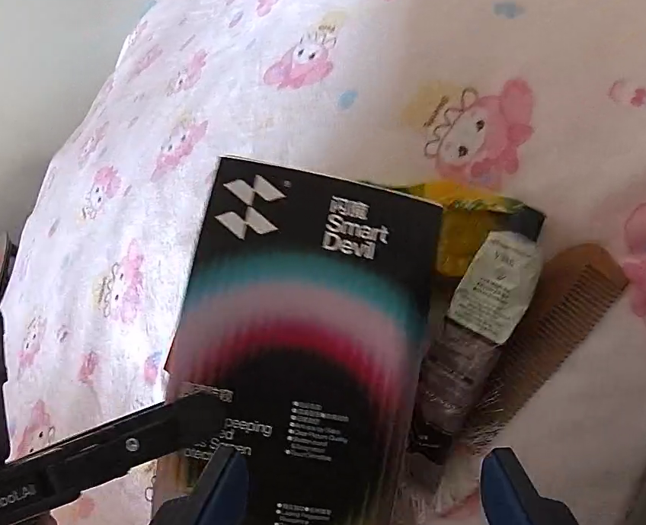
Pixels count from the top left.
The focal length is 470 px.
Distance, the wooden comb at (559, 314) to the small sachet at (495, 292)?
3.4 cm
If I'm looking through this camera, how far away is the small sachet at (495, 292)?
20.5 cm
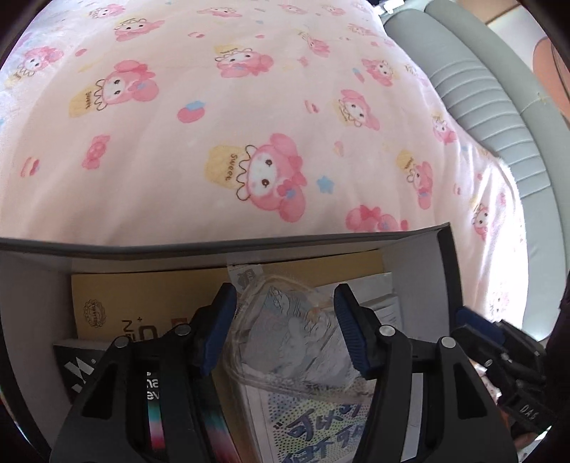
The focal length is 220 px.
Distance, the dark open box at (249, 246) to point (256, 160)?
13.2 cm
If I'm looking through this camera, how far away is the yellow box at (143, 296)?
11.3 cm
